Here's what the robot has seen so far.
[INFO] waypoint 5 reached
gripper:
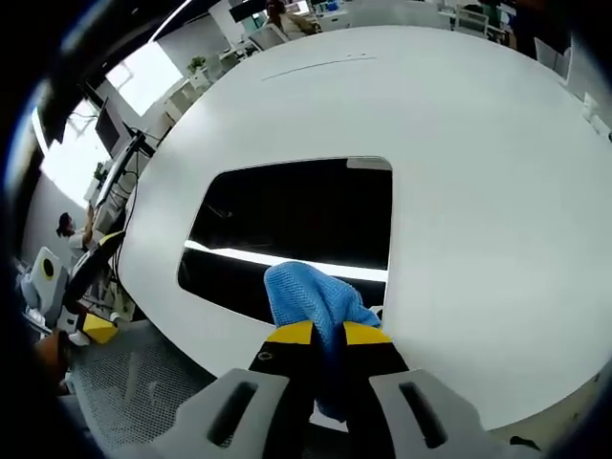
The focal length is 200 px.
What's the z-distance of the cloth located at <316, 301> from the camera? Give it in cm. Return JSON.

{"result_cm": 10.8}

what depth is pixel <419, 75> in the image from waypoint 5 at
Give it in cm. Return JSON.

{"result_cm": 22.8}

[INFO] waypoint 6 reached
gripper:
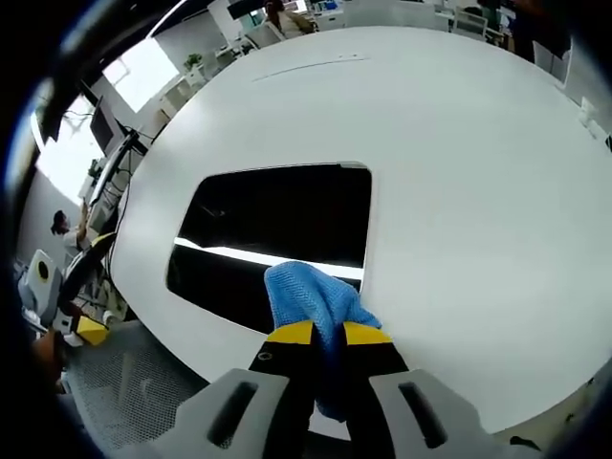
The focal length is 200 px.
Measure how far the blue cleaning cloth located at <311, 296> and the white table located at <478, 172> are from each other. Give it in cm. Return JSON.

{"result_cm": 18.8}

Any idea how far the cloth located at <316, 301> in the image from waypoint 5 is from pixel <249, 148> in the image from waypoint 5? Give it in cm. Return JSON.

{"result_cm": 22.6}

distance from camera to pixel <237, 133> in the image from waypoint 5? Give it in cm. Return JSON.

{"result_cm": 28.1}

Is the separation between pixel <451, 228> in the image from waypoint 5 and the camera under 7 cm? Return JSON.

{"result": false}

